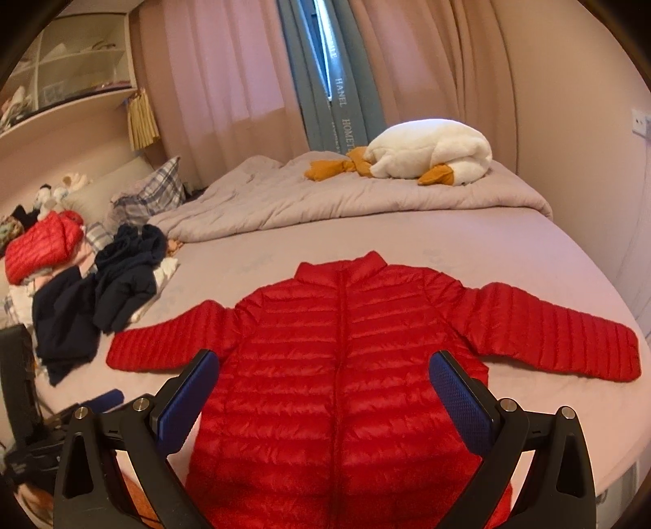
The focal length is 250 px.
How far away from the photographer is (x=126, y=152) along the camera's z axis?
116.5cm

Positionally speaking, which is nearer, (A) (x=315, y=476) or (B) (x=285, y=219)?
(A) (x=315, y=476)

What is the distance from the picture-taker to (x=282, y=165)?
4.589 ft

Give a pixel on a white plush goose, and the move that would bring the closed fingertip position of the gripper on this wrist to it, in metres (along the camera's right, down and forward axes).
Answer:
(431, 149), offset (0.348, -0.462, 0.557)

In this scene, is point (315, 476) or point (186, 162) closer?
point (315, 476)

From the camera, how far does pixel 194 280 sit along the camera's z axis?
672mm

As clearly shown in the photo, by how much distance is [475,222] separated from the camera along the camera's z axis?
609 mm

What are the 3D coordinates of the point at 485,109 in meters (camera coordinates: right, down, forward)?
(0.906, -0.959, 0.952)

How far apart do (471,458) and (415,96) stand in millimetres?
1488

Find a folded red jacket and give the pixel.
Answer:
(41, 244)

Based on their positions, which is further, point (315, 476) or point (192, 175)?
point (192, 175)

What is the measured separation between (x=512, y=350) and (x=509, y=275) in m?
0.225

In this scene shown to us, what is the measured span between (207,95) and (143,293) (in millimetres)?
1321

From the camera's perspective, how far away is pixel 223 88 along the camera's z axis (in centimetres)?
110.6

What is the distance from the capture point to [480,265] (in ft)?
1.534

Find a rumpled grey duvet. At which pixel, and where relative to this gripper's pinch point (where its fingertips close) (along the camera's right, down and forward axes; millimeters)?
[326, 200], offset (2, -293, 652)

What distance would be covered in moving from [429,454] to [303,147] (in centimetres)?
148.6

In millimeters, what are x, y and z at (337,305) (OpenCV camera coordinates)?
(22, 47, 449)

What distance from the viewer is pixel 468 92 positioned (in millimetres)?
915

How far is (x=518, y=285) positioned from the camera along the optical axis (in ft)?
1.287
